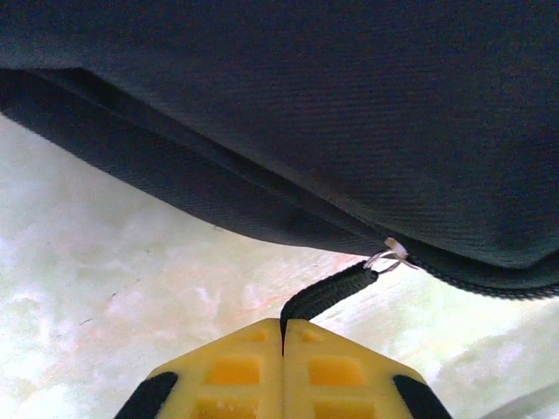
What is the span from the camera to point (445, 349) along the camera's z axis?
6.23 inches

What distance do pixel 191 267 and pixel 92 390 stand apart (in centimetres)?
7.3

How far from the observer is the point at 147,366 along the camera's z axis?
0.484 ft

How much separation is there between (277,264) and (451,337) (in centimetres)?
9.0

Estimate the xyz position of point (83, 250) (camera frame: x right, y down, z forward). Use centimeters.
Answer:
(-7.6, 1.6, 13.2)

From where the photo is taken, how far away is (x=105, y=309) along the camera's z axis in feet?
0.457

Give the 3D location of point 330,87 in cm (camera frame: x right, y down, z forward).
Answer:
(1.4, -3.3, 9.3)

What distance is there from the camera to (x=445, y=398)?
16.6 cm

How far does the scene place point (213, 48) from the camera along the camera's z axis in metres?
0.096

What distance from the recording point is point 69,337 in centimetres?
14.1

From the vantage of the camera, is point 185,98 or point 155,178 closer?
point 185,98

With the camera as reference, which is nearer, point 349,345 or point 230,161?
point 349,345

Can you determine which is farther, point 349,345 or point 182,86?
point 182,86

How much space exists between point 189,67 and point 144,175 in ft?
0.181

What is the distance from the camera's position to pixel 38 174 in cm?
12.4

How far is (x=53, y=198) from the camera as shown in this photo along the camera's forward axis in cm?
12.6

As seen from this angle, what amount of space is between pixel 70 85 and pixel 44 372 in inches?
4.66

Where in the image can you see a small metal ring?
(389, 255)
